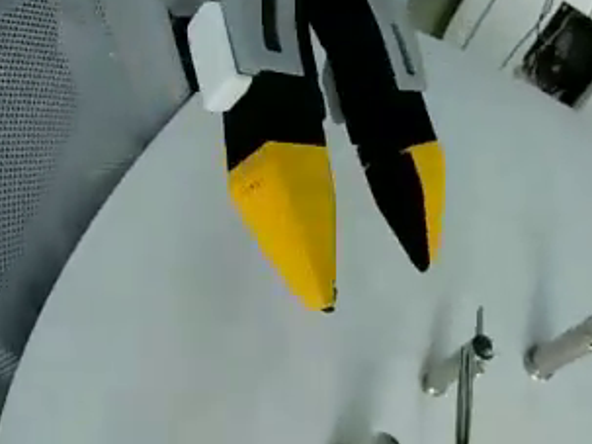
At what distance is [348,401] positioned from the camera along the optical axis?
0.690ft

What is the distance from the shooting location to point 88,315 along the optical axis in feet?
0.723

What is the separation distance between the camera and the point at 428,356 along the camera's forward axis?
0.231 m

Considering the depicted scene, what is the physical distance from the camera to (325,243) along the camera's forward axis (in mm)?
113

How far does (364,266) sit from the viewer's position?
263 mm

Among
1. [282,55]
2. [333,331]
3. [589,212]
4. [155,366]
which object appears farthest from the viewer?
[589,212]

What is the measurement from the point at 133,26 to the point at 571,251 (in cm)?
41.0

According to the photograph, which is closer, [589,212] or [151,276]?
[151,276]

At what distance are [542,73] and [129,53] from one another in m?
2.413

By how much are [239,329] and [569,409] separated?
224 mm

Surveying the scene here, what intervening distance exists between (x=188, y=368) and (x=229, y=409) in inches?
1.23

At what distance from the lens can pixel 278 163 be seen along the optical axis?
0.359ft

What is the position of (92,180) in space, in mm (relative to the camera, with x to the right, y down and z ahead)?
(-163, -35, 297)

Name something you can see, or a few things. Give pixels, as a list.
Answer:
- cotter pin (464, 384)

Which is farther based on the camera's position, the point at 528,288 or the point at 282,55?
the point at 528,288

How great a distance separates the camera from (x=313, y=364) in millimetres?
221

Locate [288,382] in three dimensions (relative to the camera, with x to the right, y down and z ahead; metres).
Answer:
(-0.008, 0.085, 0.214)

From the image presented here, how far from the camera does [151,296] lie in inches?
9.19
